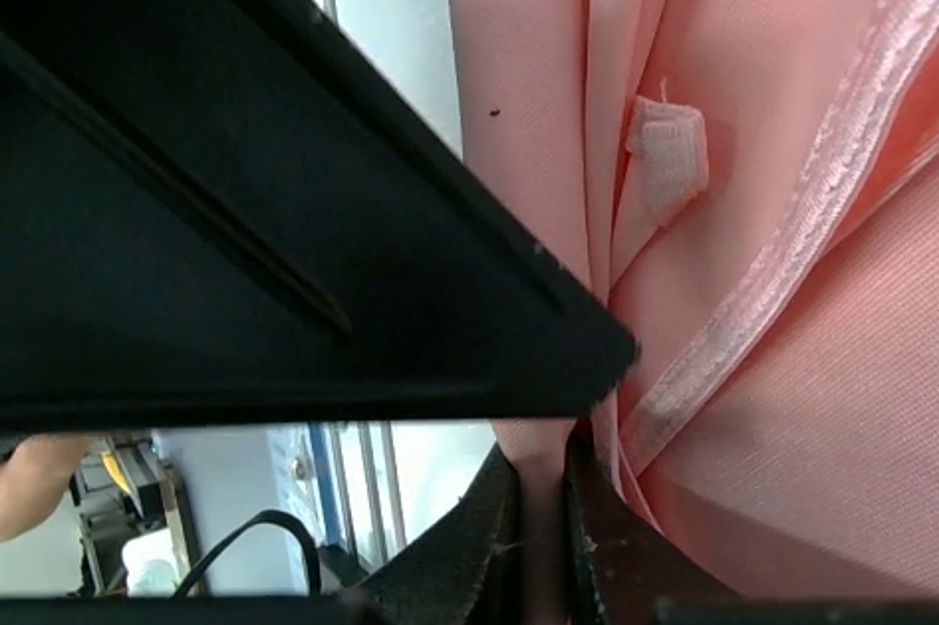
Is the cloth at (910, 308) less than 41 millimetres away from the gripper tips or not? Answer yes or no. No
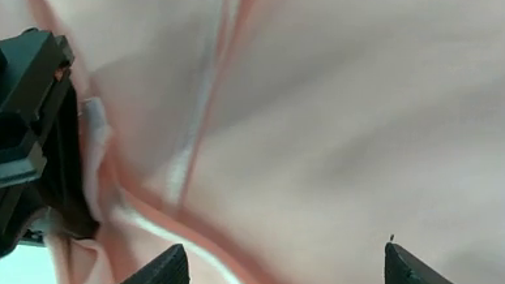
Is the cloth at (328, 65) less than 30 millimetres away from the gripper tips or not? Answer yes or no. No
